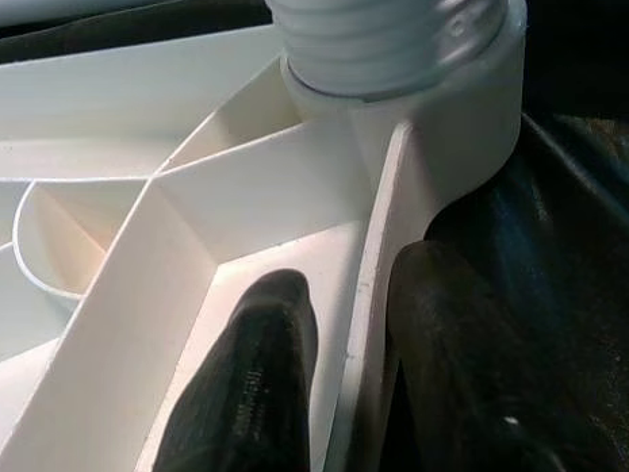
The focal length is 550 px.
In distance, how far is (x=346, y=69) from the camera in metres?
0.113

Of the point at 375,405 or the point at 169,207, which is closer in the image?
the point at 375,405

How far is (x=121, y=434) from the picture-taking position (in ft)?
0.401

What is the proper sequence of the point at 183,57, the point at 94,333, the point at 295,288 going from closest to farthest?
the point at 295,288, the point at 94,333, the point at 183,57

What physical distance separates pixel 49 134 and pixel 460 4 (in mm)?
198

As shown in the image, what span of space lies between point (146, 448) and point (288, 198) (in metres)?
0.069

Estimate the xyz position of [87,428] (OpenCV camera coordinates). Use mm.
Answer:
(-48, 40, 116)

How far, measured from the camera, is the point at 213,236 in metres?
0.156

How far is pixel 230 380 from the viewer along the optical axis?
0.220 ft

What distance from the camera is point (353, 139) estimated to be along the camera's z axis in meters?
0.130

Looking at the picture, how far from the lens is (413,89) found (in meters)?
0.114

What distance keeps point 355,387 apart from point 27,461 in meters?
0.070

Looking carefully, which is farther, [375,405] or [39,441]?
[39,441]

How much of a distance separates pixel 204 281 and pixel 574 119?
0.358 ft

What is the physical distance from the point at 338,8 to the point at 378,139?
0.037 metres

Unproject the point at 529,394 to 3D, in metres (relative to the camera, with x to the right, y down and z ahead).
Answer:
(0.023, 0.017, 0.061)

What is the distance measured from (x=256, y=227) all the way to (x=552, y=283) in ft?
0.248

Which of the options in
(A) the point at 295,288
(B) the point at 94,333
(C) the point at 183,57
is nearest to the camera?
(A) the point at 295,288

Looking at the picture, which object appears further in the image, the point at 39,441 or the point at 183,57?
the point at 183,57

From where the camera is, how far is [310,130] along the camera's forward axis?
131 mm

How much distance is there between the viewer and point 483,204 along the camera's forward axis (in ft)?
0.456

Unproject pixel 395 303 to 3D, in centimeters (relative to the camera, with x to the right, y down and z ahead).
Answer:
(1.3, 1.1, 8.8)

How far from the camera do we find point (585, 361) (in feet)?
0.355
